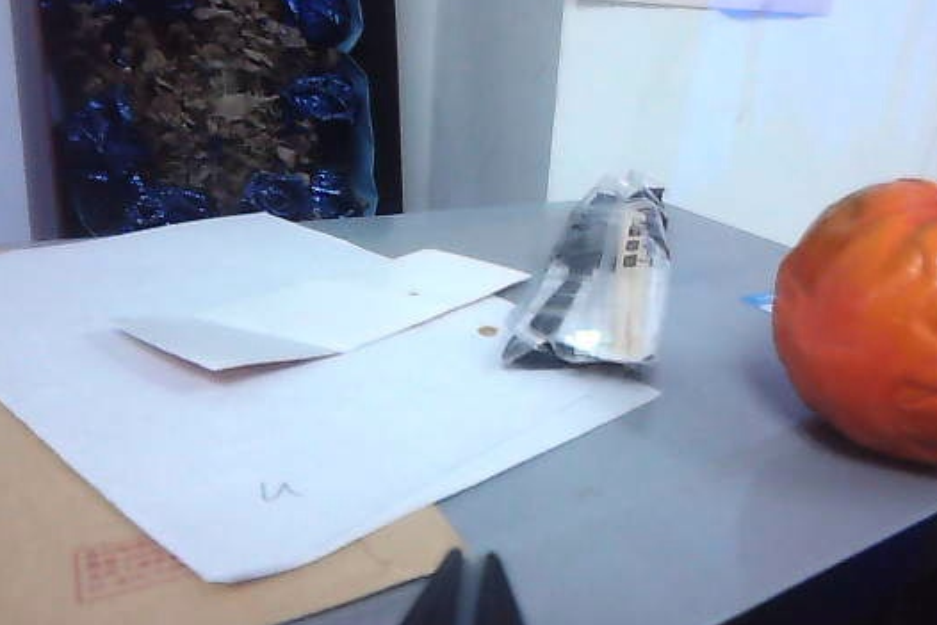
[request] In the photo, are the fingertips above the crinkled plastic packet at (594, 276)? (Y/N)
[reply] N.
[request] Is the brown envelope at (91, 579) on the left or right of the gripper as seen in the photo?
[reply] Easy: left.
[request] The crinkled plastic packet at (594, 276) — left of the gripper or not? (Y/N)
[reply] N
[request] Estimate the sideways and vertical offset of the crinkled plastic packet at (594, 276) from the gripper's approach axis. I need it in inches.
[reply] Move 0.9 in right and 3.2 in down.
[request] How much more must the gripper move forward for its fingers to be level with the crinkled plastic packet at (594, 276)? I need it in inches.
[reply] I'd say 7.8 in.
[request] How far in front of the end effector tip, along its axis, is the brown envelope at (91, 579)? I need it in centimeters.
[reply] Still 3.1 cm.
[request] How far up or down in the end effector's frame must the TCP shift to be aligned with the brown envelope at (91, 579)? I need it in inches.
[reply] It's 1.7 in down.
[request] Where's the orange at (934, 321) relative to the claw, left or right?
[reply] It's right for the orange at (934, 321).
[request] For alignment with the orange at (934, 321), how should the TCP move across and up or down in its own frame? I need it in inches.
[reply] Move the gripper 3.8 in right and 1.1 in down.
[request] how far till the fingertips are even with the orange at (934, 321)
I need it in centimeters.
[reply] Close to 9.1 cm.
